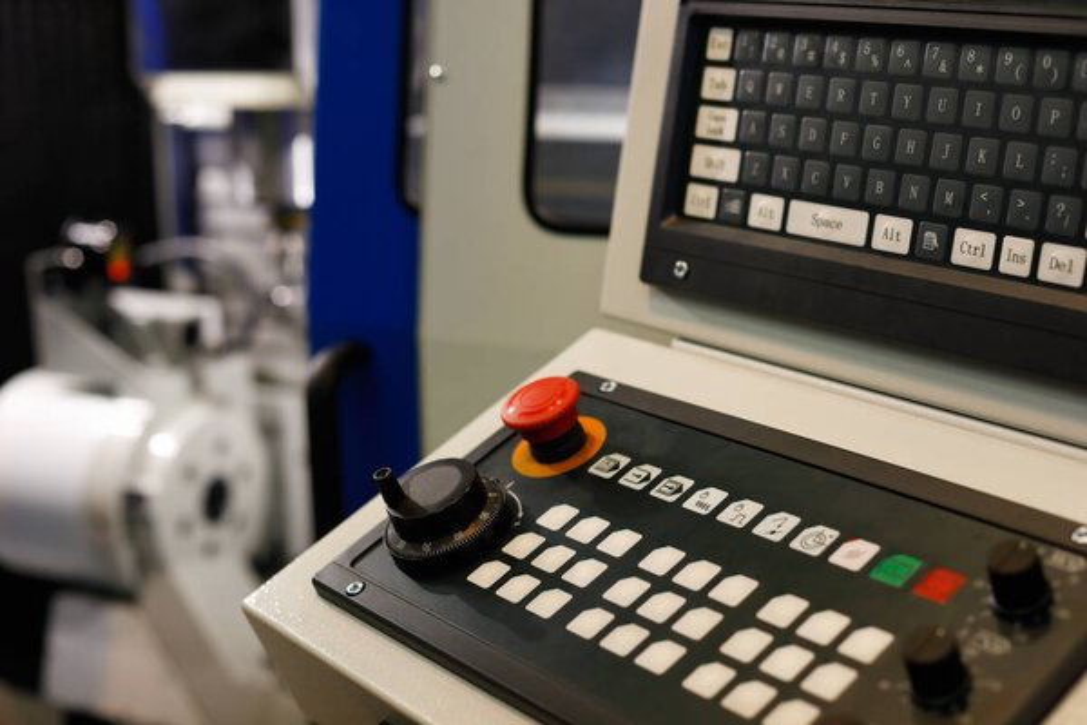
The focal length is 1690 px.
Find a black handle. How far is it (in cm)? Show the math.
Position in the image: (328, 428)
Opposite edges: (321, 535), (337, 343)
Span in pixels = sqrt((337 - 321)**2 + (535 - 343)**2) = 193 px
Physical span ~ 13.9 cm
Distance from the camera = focal length * physical span / span in pixels = 1690 * 13.9 / 193 = 121.7 cm
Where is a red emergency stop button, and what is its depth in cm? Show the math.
Position in the image: (546, 417)
Opposite edges: (529, 383), (567, 457)
Span in pixels = sqrt((567 - 529)**2 + (457 - 383)**2) = 83 px
Physical span ~ 4.2 cm
Distance from the camera = focal length * physical span / span in pixels = 1690 * 4.2 / 83 = 85.5 cm
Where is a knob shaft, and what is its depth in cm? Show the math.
Position in the image: (1019, 582)
Opposite edges: (1006, 541), (1031, 620)
Span in pixels = sqrt((1031 - 1006)**2 + (620 - 541)**2) = 83 px
Physical span ~ 3.5 cm
Distance from the camera = focal length * physical span / span in pixels = 1690 * 3.5 / 83 = 71.3 cm
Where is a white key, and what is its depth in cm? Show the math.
Position in the image: (827, 223)
Opposite edges: (788, 216), (866, 231)
Span in pixels = sqrt((866 - 788)**2 + (231 - 216)**2) = 79 px
Physical span ~ 4.0 cm
Distance from the camera = focal length * physical span / span in pixels = 1690 * 4.0 / 79 = 85.6 cm
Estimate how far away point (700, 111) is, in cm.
89.9
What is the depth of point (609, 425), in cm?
86.6
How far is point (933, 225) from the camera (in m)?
0.814
